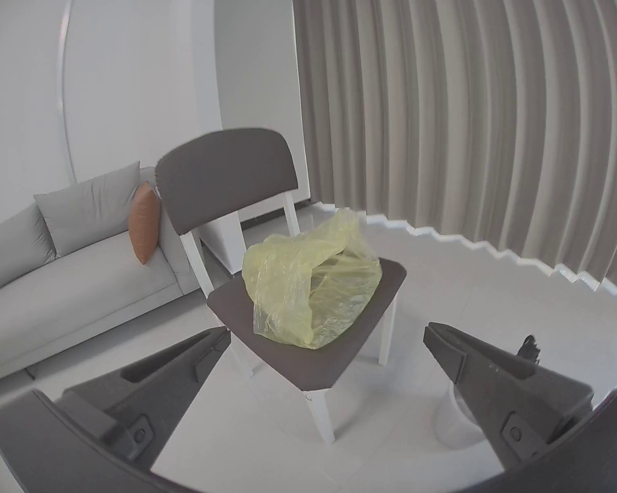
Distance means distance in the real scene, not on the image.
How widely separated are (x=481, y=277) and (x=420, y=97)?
135.8 cm

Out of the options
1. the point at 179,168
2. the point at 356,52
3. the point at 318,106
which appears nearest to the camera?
the point at 179,168

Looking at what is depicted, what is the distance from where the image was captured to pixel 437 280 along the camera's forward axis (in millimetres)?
1293

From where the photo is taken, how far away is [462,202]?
1.282 meters

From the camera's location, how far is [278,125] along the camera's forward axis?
1.905 metres

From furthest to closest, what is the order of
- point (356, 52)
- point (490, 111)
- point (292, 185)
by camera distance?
point (356, 52) > point (490, 111) > point (292, 185)

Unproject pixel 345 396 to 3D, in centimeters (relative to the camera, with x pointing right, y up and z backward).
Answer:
(12.6, -54.5, -68.7)

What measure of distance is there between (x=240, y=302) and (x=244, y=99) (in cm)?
184.6

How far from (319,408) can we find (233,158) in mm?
645

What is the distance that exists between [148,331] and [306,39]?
2.922 m

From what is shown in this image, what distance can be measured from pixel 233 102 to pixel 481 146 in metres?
1.951

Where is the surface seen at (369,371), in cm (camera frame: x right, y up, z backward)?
(23.6, -50.2, -77.4)

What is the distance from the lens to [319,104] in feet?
6.294

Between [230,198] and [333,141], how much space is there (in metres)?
1.671

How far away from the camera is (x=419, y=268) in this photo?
1465mm

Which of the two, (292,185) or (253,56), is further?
(253,56)

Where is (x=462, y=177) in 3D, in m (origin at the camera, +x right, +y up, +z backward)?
(1.067, 0.460, -1.221)

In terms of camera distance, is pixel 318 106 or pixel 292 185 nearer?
pixel 292 185

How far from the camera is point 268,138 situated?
0.626 m

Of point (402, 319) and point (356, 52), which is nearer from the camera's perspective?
point (402, 319)

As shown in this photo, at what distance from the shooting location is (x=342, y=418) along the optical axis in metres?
0.608

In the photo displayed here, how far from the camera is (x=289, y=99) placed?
1.879m

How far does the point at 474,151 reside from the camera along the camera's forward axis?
106.4 centimetres
